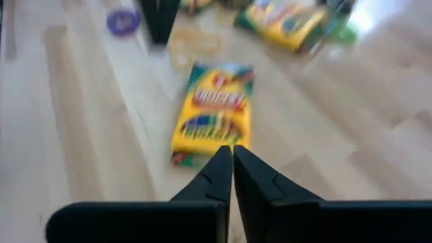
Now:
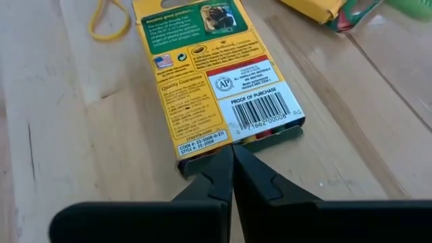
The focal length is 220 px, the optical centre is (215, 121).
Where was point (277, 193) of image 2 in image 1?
on the gripper
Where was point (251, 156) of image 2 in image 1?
on the gripper
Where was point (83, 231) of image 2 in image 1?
on the gripper
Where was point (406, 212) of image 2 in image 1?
on the gripper
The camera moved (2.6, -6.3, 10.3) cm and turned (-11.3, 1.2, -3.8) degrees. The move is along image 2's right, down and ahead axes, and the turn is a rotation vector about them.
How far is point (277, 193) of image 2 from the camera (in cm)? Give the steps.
In image 1: it moves with the camera, so can't triangulate
Estimated depth ~ 6.2 cm
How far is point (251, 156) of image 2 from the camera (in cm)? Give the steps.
In image 1: it moves with the camera, so can't triangulate
Estimated depth ~ 9.1 cm
